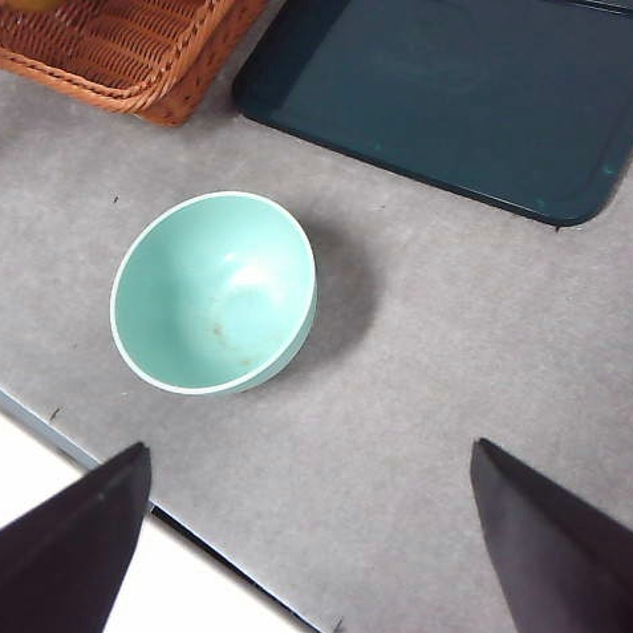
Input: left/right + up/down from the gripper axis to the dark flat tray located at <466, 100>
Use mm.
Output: Right 100 millimetres, up 62 millimetres.
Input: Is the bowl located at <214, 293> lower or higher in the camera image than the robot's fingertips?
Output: Higher.
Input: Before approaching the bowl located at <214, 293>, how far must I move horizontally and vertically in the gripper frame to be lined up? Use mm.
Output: Left 62 millimetres, down 53 millimetres.
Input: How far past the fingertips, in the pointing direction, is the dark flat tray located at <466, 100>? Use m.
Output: 0.306 metres.
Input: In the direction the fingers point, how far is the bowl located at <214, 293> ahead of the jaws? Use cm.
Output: 25.8 centimetres.
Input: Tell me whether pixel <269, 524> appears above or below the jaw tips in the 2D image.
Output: Below.
